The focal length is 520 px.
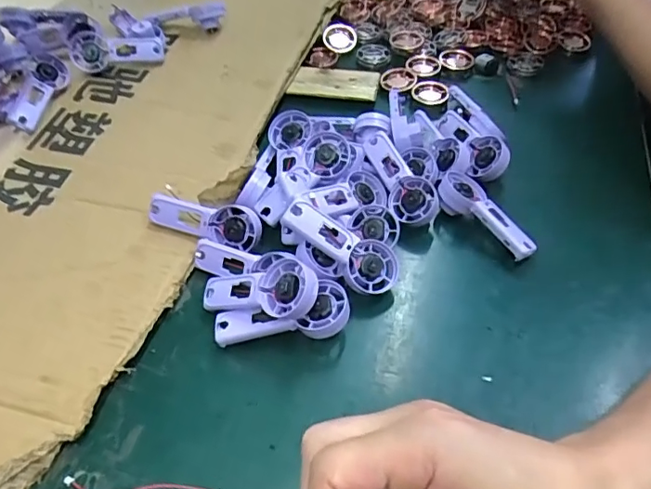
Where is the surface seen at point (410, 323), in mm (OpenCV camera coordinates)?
(62, 57, 381)

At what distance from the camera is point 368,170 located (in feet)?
1.511

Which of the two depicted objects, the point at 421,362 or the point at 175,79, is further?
the point at 175,79

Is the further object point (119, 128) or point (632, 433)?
point (119, 128)

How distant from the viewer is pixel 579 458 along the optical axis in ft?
0.685

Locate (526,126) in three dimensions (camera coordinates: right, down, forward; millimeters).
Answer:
(201, -118, 520)

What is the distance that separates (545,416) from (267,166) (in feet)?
0.944

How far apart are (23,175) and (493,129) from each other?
424mm

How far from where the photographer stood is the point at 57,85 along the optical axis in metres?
0.546

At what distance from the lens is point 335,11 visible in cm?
62.8

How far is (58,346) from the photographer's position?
1.202ft

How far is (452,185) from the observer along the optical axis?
0.428 meters

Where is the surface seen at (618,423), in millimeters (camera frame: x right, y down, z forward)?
(137, 84, 242)

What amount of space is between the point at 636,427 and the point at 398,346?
6.41 inches

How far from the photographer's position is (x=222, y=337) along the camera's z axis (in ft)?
1.190

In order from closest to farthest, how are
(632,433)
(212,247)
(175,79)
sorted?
(632,433) < (212,247) < (175,79)

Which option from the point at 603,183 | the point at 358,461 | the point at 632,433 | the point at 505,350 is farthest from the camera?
the point at 603,183

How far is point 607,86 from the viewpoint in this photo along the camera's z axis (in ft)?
1.754

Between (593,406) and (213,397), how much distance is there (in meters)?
0.251

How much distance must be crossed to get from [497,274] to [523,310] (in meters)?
0.035

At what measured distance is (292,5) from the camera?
63.1 cm

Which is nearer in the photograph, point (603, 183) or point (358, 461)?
point (358, 461)

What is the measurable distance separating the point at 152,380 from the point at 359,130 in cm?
27.6
